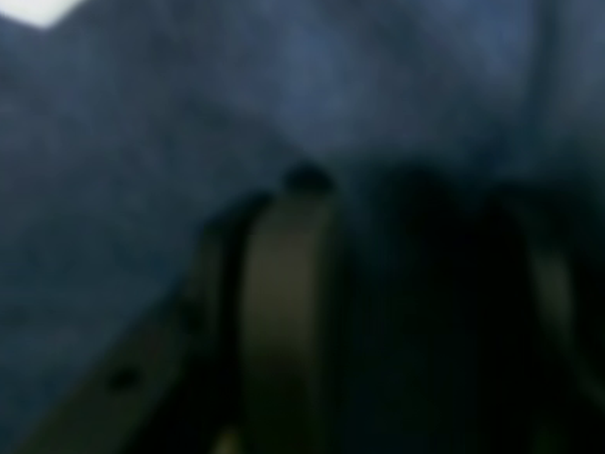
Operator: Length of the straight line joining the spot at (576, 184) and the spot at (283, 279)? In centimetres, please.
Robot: 4.1 centimeters.
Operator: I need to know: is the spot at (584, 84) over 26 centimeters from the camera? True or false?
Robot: False.
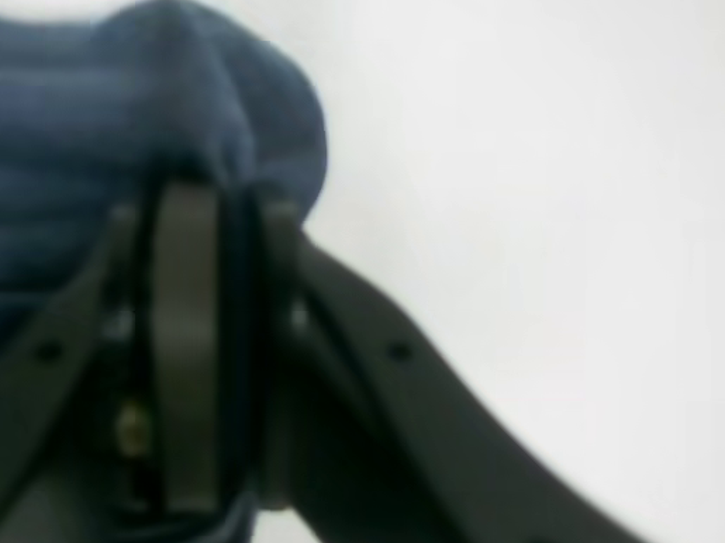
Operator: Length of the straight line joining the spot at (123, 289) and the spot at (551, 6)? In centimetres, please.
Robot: 24.1 centimeters.
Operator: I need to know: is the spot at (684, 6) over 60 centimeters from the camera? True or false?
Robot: False.
